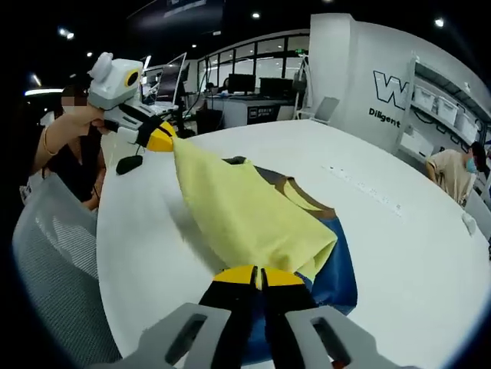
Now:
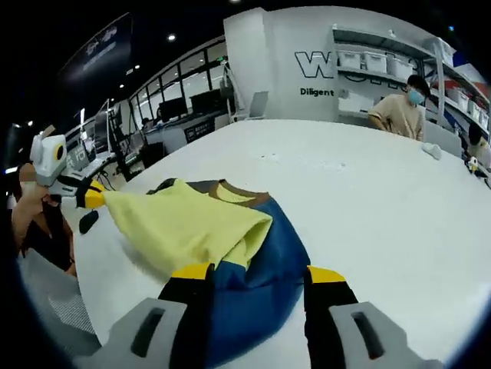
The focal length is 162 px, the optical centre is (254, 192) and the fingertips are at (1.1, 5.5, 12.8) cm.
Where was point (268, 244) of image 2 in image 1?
[328, 264]
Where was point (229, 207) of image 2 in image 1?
[299, 211]
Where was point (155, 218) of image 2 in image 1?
[231, 196]
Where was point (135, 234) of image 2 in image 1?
[202, 205]
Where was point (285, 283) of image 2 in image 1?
[335, 305]
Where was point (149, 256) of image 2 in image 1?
[212, 236]
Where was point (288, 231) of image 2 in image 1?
[345, 255]
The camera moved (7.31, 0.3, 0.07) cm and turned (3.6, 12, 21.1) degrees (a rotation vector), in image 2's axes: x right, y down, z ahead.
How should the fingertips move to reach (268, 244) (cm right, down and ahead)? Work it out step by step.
Match in image 1: (328, 264)
Lens distortion: too large to triangulate
Depth by eye ~ 19.3 cm
Right of the camera ~ 1.7 cm
Down from the camera ~ 6.4 cm
From the fingertips = (right, down, depth) - fingertips = (1.7, 6.4, 19.3) - (1.1, 5.5, 12.8) = (0.6, 0.9, 6.5) cm
Between the fingers? no
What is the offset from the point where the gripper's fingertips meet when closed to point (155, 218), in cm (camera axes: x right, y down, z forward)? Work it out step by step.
Match in image 1: (231, 196)
Lens distortion: too large to triangulate
Depth by eye ~ 17.8 cm
Right of the camera ~ -12.7 cm
Down from the camera ~ 3.4 cm
From the fingertips = (right, down, depth) - fingertips = (-12.7, 3.4, 17.8) - (1.1, 5.5, 12.8) = (-13.8, -2.1, 5.0) cm
Between the fingers? no
